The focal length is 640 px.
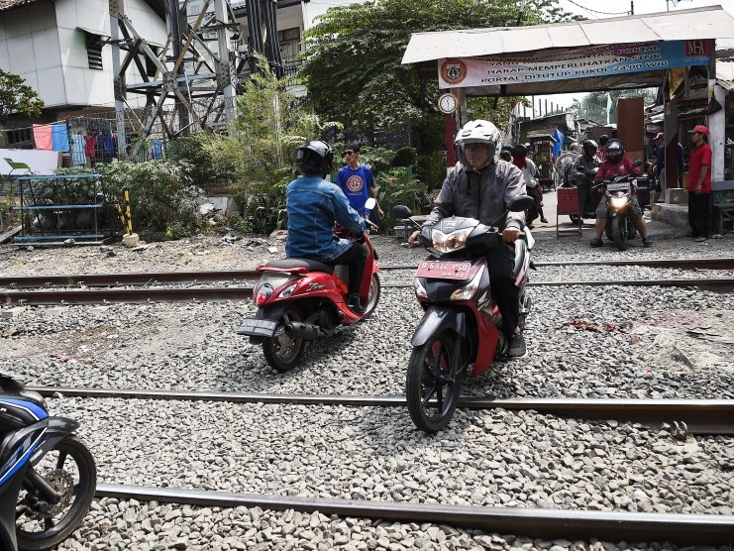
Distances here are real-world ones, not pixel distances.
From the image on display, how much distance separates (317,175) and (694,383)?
361 centimetres

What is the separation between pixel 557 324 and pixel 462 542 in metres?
3.65

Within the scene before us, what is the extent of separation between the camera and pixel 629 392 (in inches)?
181

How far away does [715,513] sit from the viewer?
318cm

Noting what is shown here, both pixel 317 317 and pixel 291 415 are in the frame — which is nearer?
pixel 291 415

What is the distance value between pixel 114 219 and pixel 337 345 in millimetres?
10668

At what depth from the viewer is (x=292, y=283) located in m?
5.60

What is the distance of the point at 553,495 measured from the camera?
3.43m

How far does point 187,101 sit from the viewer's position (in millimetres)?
19469

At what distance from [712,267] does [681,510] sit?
21.2ft

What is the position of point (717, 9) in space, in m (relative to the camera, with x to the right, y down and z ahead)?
(6.96, -5.28, 12.87)

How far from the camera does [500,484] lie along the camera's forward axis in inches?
140

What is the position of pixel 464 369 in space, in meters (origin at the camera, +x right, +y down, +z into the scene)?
(0.69, 0.67, 4.58)

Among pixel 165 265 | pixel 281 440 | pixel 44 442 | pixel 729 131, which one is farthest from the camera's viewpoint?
pixel 729 131

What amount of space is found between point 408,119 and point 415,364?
1533 cm

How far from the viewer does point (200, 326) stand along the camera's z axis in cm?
748

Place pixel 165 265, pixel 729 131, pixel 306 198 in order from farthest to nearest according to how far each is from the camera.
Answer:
pixel 729 131 → pixel 165 265 → pixel 306 198

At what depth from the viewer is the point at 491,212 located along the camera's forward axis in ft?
16.4

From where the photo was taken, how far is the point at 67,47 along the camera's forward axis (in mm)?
24738

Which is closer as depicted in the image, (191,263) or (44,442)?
(44,442)

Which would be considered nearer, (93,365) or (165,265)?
(93,365)

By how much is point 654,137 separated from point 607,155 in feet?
46.6

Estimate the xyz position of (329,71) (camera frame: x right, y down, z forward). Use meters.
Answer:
(-1.13, -6.08, 19.19)
